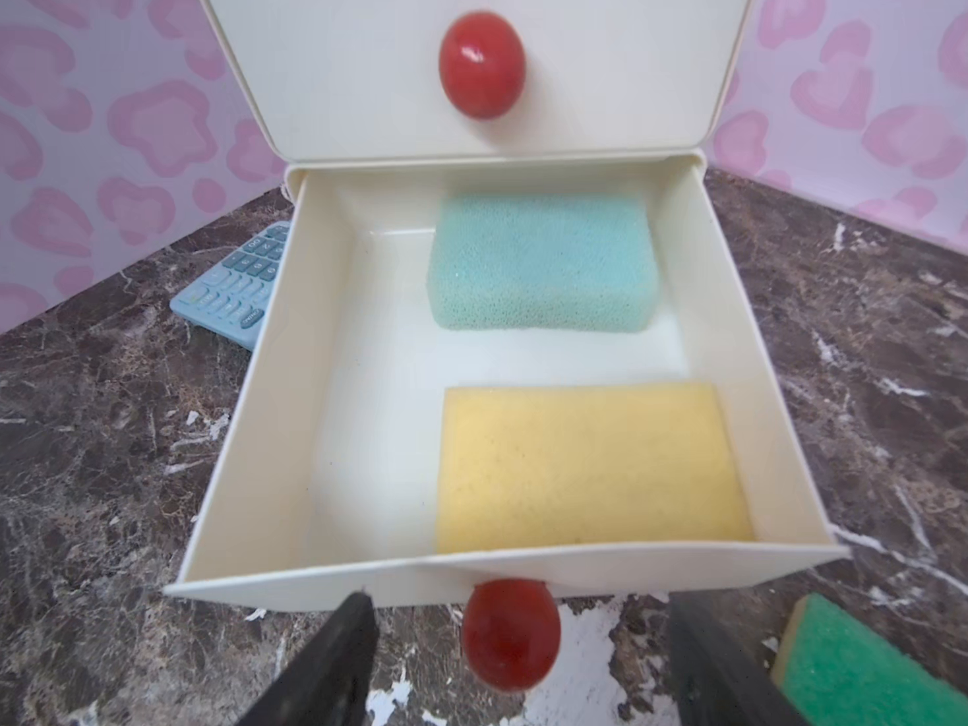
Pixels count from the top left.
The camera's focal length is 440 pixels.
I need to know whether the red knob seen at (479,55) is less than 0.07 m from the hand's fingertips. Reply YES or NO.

NO

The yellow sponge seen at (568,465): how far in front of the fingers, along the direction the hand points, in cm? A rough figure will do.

approximately 8 cm

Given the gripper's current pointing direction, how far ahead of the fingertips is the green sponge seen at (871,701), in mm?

approximately 44 mm

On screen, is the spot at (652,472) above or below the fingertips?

above

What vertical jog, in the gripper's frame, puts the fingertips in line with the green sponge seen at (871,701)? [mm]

down by 109 mm

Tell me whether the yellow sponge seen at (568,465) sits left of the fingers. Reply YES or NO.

NO

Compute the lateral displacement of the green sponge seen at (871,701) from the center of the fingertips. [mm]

right by 145 mm

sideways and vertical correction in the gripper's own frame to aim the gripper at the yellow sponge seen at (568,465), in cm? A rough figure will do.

right by 2 cm; down by 2 cm

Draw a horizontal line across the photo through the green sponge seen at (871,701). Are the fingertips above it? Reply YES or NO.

YES

